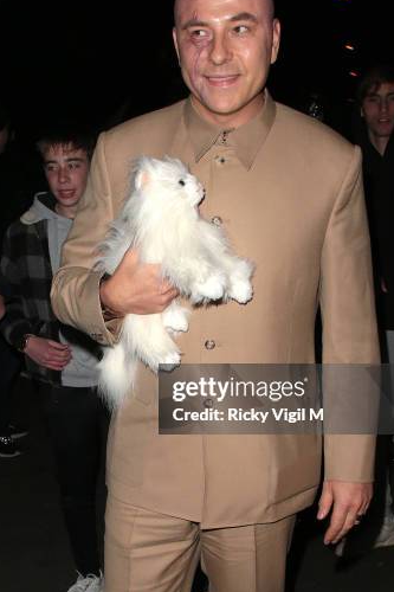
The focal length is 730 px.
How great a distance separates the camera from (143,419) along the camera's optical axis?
2042 millimetres

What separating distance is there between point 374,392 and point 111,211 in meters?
0.90

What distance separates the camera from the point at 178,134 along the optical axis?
203cm

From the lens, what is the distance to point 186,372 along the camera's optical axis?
1.98 meters

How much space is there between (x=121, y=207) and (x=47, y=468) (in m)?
3.51

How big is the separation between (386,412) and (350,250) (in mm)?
2458

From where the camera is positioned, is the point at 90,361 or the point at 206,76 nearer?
the point at 206,76

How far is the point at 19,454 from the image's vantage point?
5.24 meters

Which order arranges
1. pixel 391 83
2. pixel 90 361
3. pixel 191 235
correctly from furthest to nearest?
pixel 391 83, pixel 90 361, pixel 191 235

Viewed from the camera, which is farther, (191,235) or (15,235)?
(15,235)

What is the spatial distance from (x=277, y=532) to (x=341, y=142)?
1107 millimetres

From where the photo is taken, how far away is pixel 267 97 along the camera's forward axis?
2055mm

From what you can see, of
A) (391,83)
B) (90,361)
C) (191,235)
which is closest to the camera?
(191,235)

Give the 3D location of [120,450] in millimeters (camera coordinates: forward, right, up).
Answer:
(2093, -220, -442)

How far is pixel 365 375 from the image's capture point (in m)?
2.05

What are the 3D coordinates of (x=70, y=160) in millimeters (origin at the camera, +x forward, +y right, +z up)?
(3338, -583, 624)

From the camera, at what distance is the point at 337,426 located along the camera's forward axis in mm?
2059

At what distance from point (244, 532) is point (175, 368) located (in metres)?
0.49

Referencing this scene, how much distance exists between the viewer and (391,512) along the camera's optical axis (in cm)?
397

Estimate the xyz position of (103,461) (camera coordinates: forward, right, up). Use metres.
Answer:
(5.03, -0.64, -1.13)

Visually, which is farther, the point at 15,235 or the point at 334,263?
the point at 15,235

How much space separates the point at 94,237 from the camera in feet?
6.72

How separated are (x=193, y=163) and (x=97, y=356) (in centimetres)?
150
